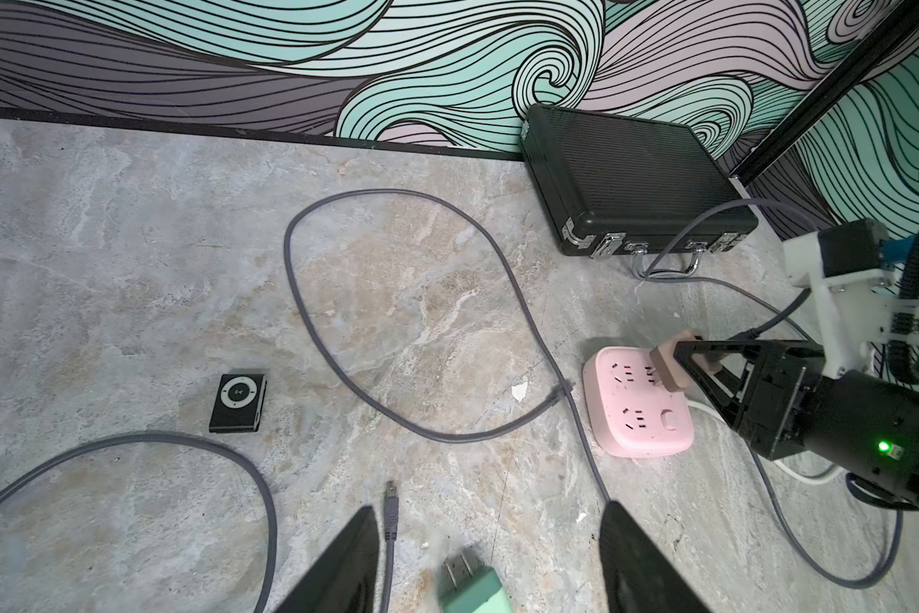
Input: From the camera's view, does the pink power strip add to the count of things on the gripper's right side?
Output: yes
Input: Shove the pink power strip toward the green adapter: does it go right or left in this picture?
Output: left
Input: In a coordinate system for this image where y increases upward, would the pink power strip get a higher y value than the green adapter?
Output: yes
